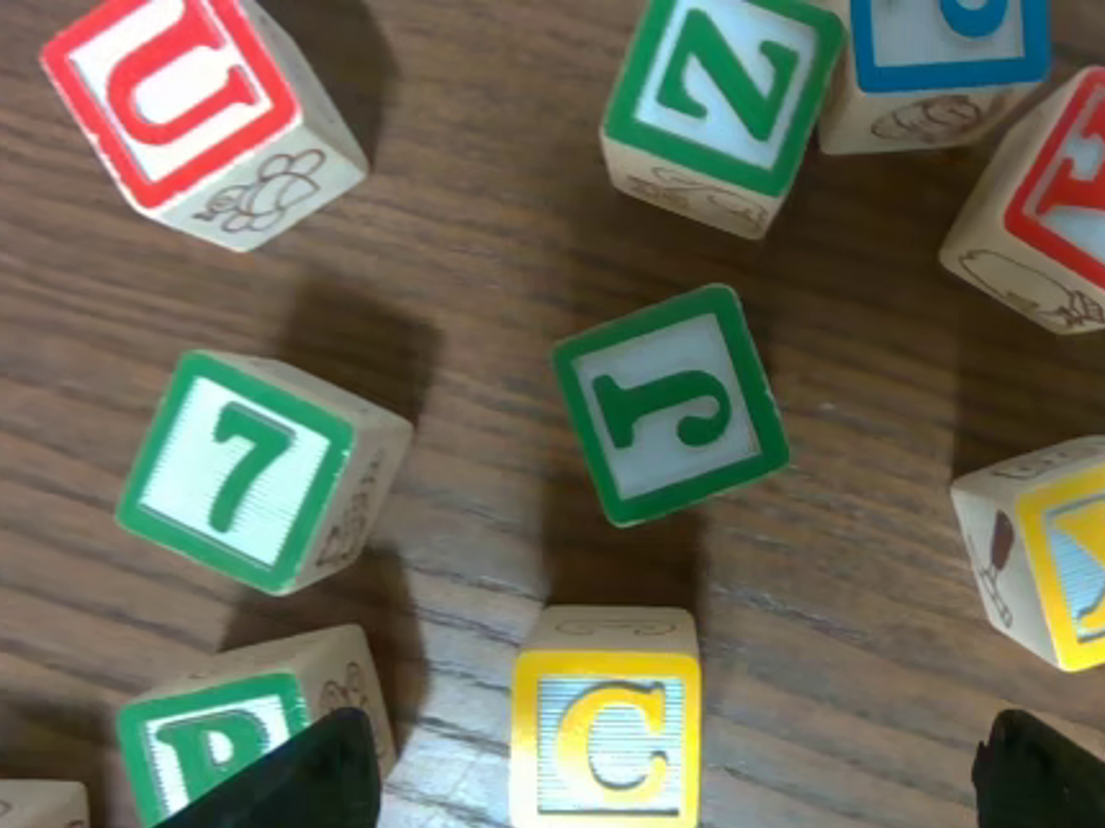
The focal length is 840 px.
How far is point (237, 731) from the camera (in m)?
0.129
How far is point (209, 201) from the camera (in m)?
0.130
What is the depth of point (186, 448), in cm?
12.6
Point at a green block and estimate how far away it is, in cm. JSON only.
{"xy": [661, 381], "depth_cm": 12.5}
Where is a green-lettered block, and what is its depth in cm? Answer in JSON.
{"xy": [731, 60], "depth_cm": 12.2}
